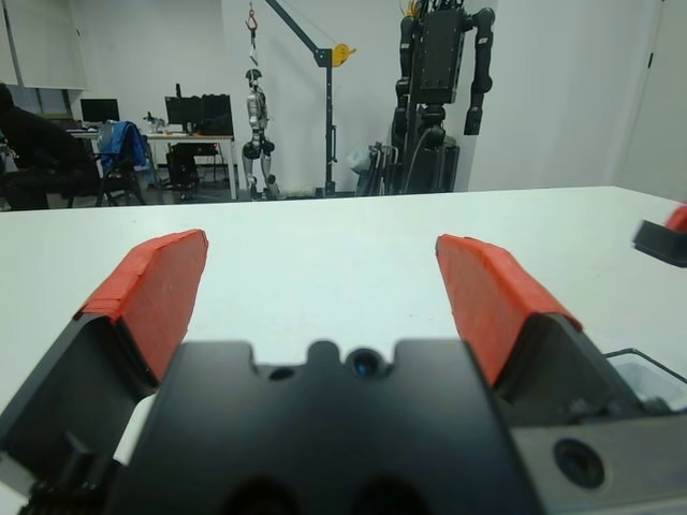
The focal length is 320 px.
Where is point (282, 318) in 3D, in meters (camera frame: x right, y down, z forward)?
(-0.039, 0.044, 0.302)

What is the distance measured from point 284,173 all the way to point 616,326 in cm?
279.0

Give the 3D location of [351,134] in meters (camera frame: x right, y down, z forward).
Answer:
(0.234, -1.177, 2.784)

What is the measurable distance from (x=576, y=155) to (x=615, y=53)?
66.2cm

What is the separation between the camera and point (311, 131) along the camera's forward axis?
8.910 ft

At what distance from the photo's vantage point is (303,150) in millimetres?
2775

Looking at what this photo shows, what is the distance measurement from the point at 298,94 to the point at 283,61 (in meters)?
0.250

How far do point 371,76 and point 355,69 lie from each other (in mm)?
143

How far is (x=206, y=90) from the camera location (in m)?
3.608

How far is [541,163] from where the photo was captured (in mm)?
2342

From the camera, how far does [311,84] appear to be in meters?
2.565

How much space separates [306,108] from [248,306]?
2.691 m

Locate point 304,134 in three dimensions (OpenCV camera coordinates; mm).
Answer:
(-169, -1151, 2723)

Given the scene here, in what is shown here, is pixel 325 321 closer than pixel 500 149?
Yes

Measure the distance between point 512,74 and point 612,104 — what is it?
752 mm

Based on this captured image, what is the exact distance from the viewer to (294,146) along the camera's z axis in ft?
9.056

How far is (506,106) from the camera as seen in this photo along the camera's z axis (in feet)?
7.211

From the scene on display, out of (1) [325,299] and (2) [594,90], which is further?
(2) [594,90]

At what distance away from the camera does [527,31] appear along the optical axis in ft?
6.587

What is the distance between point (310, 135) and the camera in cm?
272.9
